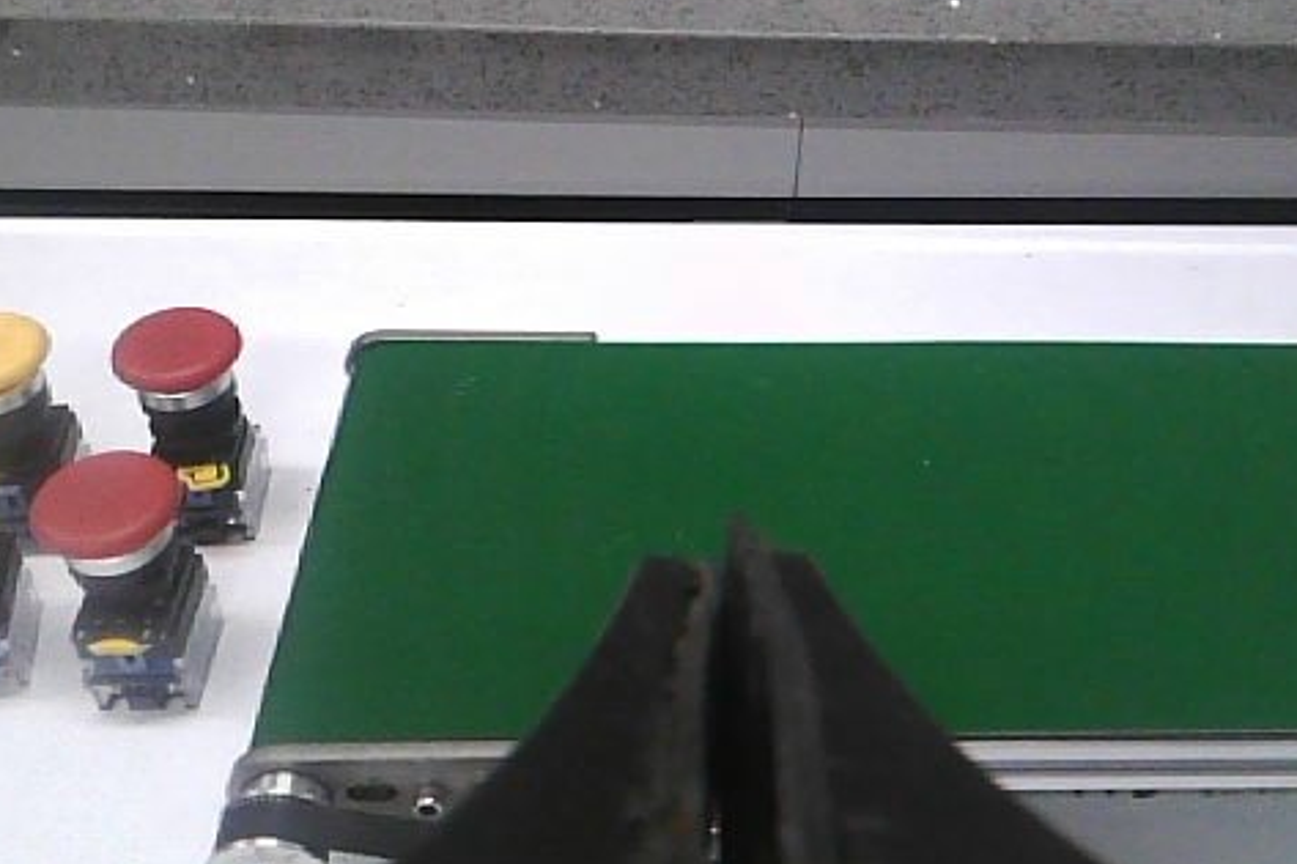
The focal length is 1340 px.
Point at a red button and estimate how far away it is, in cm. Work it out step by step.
Position in the image: (171, 352)
Endpoints: (113, 351), (239, 351)
Apparent span = 239 - 113 = 126 px
True span ≈ 3.7 cm
Distance = focal length × true span / apparent span = 1340 × 3.7 / 126 = 39.3 cm
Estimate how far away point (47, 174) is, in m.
0.593
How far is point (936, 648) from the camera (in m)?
0.348
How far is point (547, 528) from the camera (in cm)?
37.4
